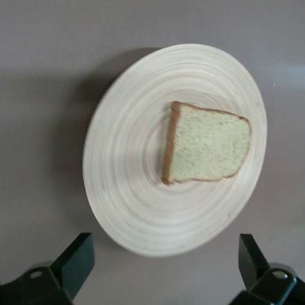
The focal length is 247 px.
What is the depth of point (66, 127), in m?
0.288
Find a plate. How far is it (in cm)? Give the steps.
Location: (123, 190)
Edge pixels: (139, 254), (209, 46)
Span in pixels = √((209 - 139)² + (254 - 46)²) = 219 px
True span ≈ 29.8 cm
Distance = focal length × true span / span in pixels = 247 × 29.8 / 219 = 33.6 cm
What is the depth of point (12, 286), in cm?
10.3
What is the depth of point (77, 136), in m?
0.298
